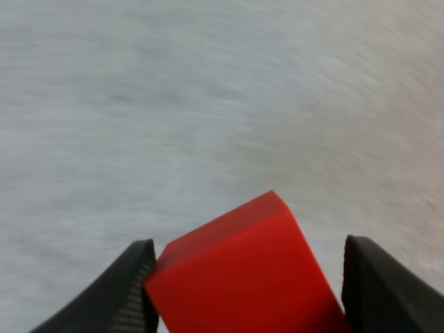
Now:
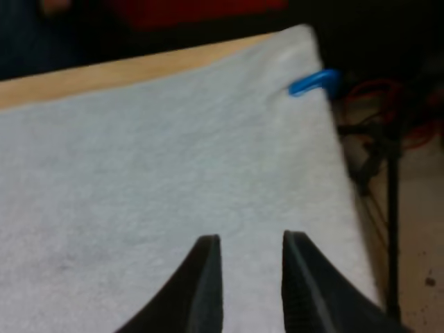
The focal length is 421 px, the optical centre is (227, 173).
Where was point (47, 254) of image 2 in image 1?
[125, 68]
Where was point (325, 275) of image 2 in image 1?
on the gripper
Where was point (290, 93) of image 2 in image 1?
out of view
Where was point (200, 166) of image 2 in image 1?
[354, 20]
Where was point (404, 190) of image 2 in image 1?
out of view
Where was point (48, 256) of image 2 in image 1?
[125, 71]
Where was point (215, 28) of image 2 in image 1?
out of view
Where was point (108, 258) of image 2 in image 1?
[201, 100]
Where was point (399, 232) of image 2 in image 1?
out of view
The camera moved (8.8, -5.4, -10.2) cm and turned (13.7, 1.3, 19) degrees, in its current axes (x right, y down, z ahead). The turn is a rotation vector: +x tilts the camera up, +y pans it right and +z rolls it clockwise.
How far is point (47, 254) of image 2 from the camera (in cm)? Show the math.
Same point in image 1: (125, 68)
Lens distortion: small
Corrected for the turn = (125, 68) rotated by (-13.7, -1.3, -19) degrees = (105, 208)
Shift in x = 105 - 47 = 58 px
Pixels from centre = 105 - 227 = -122 px
Depth = (focal length * move right - pixels from centre * move ahead) / shift = (421 * 8.8 - (-122) * (-10.2)) / 58 = (3704.8 - 1244.4) / 58 = 2460.4 / 58 = 42.4 cm
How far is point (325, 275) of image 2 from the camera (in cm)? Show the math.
Same point in image 1: it moves with the camera, so can't triangulate
Estimated depth ≈ 9.1 cm
